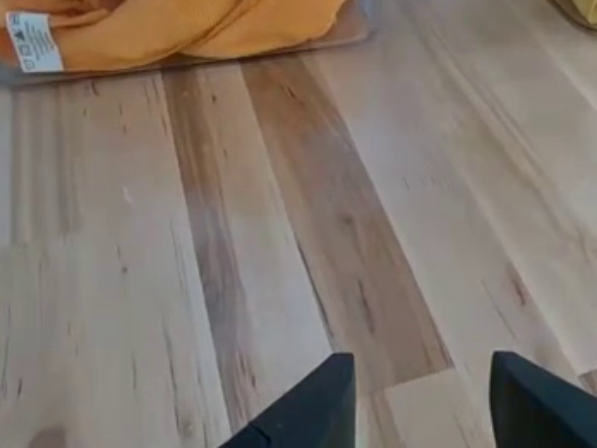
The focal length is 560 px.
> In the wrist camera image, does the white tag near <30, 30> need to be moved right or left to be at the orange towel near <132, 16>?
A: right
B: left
A
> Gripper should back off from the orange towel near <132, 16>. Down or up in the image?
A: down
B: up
A
